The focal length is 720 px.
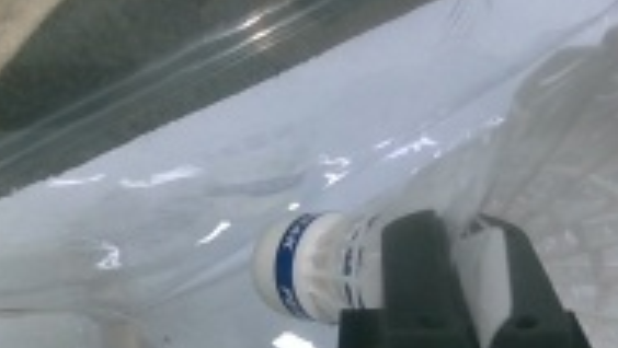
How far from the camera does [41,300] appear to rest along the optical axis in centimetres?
29.0

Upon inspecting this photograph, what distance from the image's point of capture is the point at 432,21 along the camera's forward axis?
323 mm

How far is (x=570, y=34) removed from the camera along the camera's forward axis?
0.303 metres

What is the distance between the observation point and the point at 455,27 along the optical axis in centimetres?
31.9

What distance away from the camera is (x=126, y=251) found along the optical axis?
29.4 centimetres

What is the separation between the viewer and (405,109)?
0.991 feet

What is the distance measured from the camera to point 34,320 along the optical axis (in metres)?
0.284

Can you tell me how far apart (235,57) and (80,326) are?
0.447ft

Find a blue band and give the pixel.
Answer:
(284,264)

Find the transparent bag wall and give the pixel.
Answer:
[231, 44]

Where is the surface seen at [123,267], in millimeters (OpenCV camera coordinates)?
(-72, 38, 290)

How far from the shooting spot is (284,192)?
0.296 m

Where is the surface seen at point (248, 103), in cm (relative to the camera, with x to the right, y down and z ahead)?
(-2.5, -3.1, 32.2)
